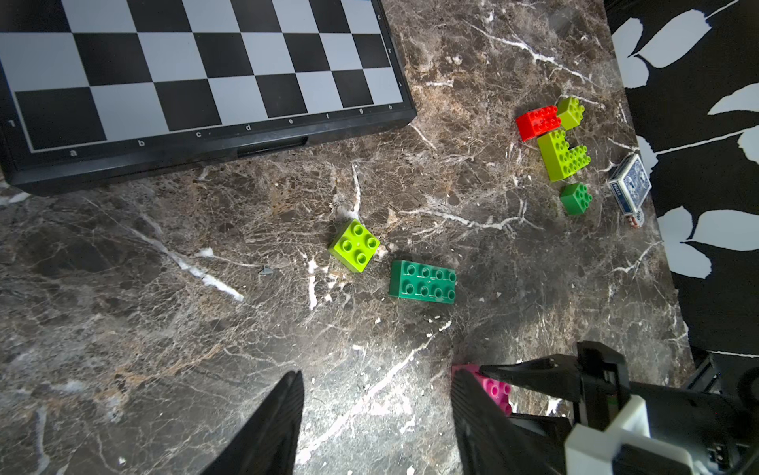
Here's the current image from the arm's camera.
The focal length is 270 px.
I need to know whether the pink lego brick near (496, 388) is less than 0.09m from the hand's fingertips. no
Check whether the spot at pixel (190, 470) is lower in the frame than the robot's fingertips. Yes.
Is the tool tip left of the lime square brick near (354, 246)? no
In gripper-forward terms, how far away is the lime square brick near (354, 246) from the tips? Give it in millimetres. 133mm or so.
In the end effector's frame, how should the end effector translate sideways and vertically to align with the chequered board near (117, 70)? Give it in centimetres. It's 15.8cm left and 9.6cm up.
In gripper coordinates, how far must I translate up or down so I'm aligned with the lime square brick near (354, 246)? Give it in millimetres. You'd move 25mm down.
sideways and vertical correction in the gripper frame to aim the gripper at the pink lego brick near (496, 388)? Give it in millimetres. Move 112mm right and 140mm down.
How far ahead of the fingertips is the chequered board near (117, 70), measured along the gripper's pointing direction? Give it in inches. Something like 4.9in.
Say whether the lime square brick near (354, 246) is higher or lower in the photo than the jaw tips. The lime square brick near (354, 246) is higher in the photo.
